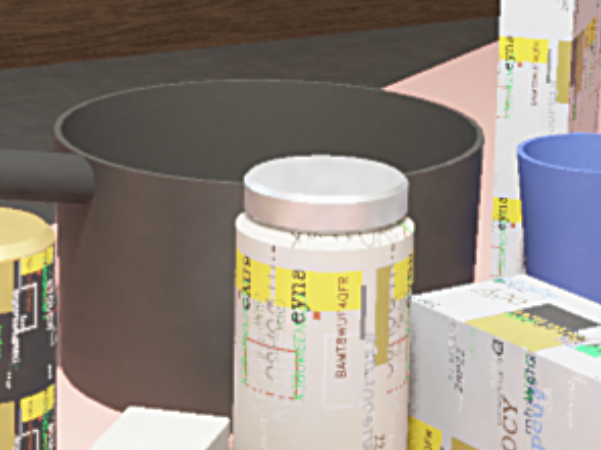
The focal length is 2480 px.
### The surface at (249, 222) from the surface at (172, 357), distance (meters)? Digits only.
0.132

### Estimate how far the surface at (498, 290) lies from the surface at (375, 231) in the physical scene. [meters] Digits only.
0.099

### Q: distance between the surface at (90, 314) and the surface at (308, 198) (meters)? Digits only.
0.195

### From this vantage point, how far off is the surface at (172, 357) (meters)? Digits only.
1.089

